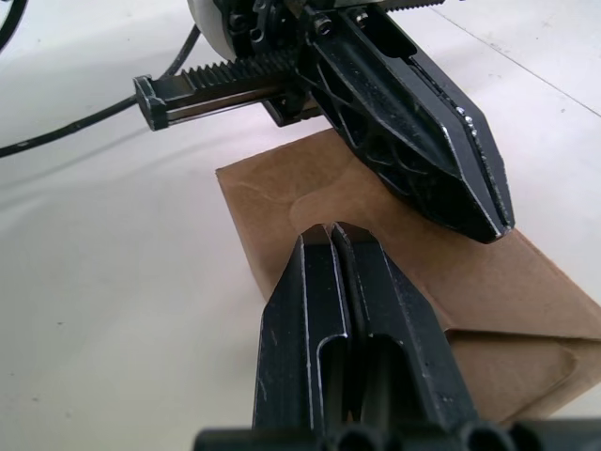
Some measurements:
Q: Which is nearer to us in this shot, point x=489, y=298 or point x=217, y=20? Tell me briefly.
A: point x=489, y=298
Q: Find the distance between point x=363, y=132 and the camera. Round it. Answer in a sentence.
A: Its depth is about 10 centimetres.
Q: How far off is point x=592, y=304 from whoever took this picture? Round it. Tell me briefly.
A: Roughly 9 centimetres from the viewpoint.
